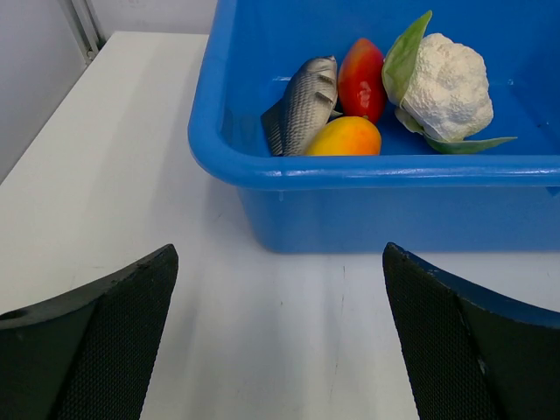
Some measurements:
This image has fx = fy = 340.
camera depth of the red pepper near (363, 79) (centimetres): 33.9
the spot at pixel (180, 202) depth value (centimetres): 30.1
straight-line distance the dark grey scaled fish near (306, 104) to the red pepper near (363, 79) (centimetres): 6.4
